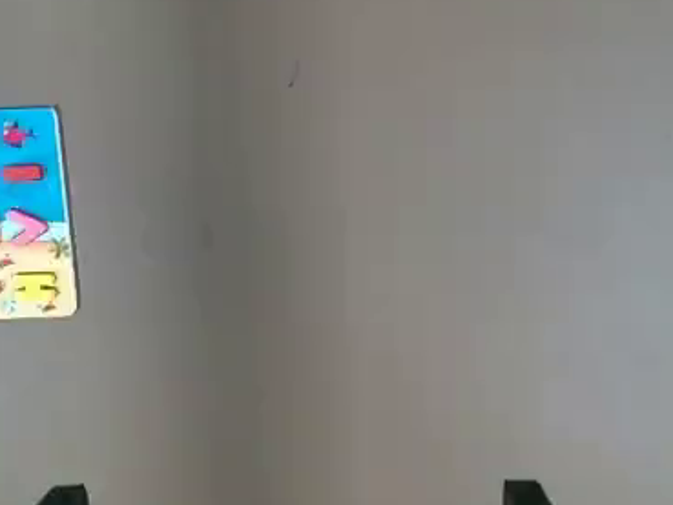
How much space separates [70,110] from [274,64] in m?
0.174

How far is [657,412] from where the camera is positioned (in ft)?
2.072

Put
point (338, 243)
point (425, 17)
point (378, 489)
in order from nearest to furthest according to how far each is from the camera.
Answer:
point (425, 17) → point (338, 243) → point (378, 489)

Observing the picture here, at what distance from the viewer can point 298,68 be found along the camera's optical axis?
1.891 feet

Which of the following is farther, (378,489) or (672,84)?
(378,489)

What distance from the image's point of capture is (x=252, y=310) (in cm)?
61.6

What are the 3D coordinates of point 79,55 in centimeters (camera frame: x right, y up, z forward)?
(-21.1, 16.2, 57.6)

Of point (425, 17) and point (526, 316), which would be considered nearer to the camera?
point (425, 17)

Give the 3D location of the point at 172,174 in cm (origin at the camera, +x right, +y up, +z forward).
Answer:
(-13.8, 6.6, 59.4)

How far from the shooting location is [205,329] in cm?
62.0

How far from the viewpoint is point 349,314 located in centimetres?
61.6

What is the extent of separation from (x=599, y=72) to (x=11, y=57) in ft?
1.585

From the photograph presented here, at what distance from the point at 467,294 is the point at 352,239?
0.363 ft

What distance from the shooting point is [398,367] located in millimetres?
625

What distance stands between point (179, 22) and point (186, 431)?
354 mm

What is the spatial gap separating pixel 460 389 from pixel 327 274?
15.7 centimetres

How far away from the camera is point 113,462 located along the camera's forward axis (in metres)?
0.645

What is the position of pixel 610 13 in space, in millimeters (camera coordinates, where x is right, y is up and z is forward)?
(222, 194, 565)

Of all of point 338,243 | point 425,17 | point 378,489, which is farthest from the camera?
point 378,489

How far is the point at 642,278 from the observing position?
0.608 m

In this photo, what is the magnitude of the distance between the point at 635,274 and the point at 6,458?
0.585 meters

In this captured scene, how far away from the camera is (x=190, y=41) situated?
0.573m
